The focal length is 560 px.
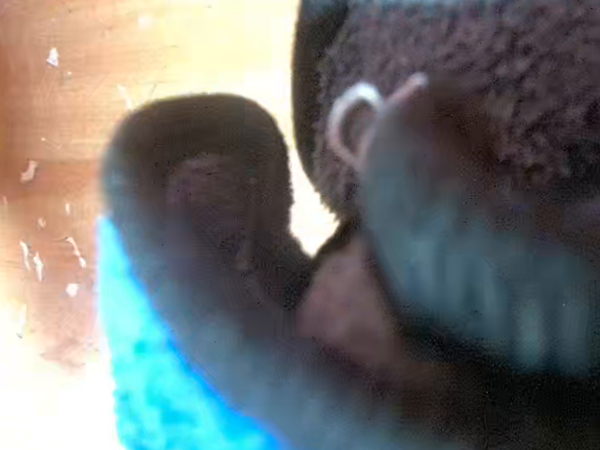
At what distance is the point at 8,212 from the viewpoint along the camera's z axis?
26.7 centimetres

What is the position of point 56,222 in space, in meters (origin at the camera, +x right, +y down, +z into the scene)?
(-0.093, -0.001, 0.249)

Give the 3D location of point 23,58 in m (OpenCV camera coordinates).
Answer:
(-0.110, -0.064, 0.260)

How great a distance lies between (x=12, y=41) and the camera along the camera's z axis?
264 mm

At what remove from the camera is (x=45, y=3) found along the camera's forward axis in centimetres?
25.1

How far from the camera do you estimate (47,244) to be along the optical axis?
0.253 m

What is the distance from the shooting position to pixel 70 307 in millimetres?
245

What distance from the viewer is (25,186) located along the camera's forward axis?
260 mm

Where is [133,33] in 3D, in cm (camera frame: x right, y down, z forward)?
(-5.7, -6.5, 22.1)

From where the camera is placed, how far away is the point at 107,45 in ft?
0.753

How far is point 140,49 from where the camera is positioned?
0.219 meters

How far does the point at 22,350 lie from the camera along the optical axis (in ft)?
0.865
